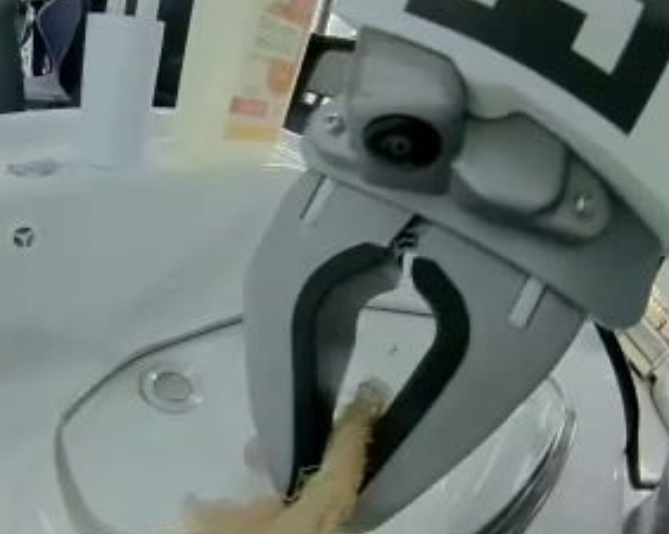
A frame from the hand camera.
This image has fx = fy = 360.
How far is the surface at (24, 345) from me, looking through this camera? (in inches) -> 7.9
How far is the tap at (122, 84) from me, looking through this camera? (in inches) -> 8.8
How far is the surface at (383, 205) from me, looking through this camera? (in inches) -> 5.3
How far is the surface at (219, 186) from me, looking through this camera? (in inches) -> 13.0
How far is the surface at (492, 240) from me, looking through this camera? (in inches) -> 5.0
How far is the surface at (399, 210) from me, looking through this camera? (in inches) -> 5.3
